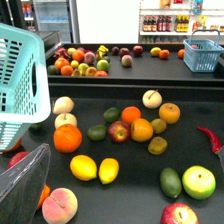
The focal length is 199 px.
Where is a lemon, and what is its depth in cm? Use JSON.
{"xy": [108, 171], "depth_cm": 57.7}
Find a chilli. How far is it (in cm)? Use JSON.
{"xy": [214, 141], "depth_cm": 71.9}
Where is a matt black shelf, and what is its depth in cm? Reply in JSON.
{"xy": [132, 199], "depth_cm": 54.4}
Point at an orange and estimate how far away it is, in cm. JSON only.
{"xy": [68, 138], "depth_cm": 65.9}
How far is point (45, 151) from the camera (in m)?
0.10
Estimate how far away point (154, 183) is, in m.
0.59
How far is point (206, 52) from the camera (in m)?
1.32
